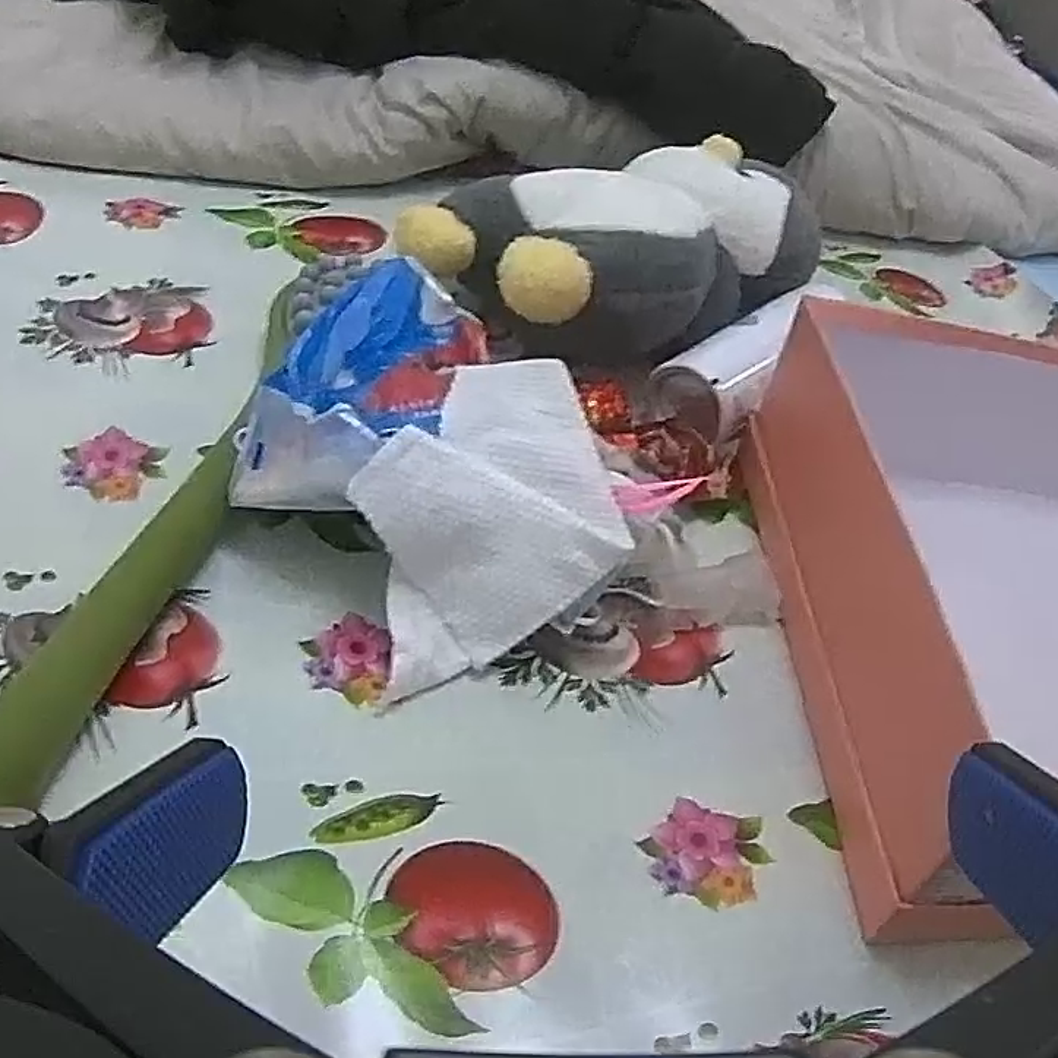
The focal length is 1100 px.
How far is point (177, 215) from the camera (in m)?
0.732
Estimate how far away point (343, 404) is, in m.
0.503
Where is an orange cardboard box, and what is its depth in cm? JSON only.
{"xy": [1029, 546], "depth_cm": 69.2}
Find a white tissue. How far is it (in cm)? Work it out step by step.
Location: (501, 526)
Edge pixels: (388, 551), (603, 466)
Span in pixels = √((603 − 388)² + (551 − 466)²) = 231 px
True span ≈ 11.0 cm
Distance = focal length × true span ÷ span in pixels = 1100 × 11.0 ÷ 231 = 52.4 cm
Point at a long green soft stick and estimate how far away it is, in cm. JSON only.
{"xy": [5, 764], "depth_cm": 37.9}
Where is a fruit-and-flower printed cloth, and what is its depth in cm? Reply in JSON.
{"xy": [567, 849], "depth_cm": 45.2}
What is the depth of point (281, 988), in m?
0.370
